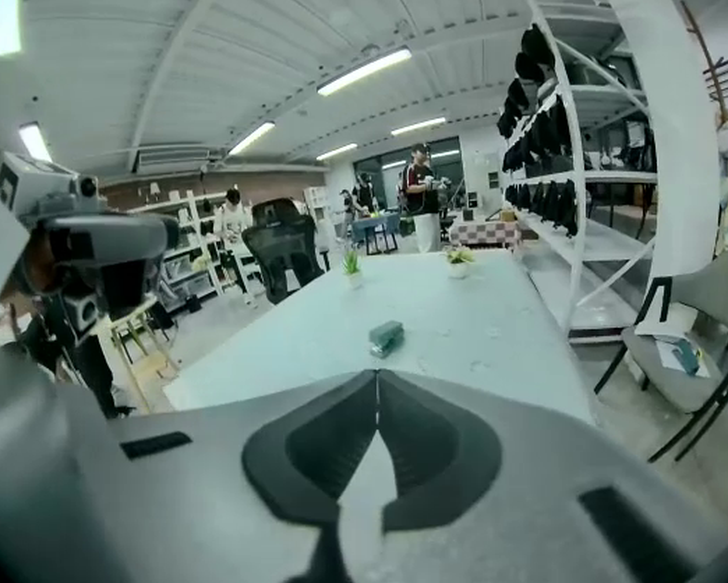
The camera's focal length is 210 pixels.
depth from camera for point [251, 103]
I need it in m.
Answer:
2.24
Where in the image do you see the stapler, and how far from the camera (in m)?
Answer:
[387, 335], 0.31 m
